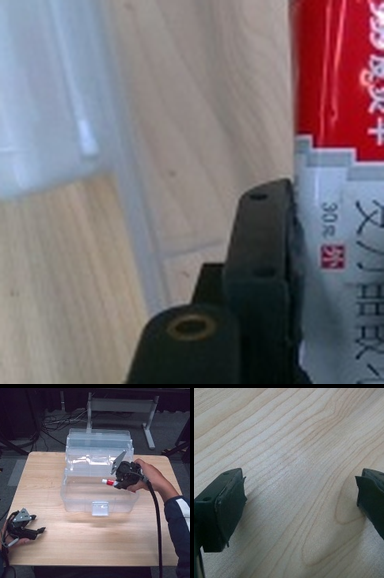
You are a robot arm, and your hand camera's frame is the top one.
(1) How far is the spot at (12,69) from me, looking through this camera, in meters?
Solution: 0.184 m, roughly.
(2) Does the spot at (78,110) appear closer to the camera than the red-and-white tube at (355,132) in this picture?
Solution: No
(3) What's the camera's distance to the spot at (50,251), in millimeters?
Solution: Estimated at 253 mm.
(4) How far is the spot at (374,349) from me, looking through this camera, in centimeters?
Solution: I'd estimate 8.3 cm.
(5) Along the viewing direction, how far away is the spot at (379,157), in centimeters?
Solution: It's about 8.5 cm away.
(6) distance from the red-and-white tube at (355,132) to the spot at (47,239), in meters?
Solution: It comes to 0.188 m.
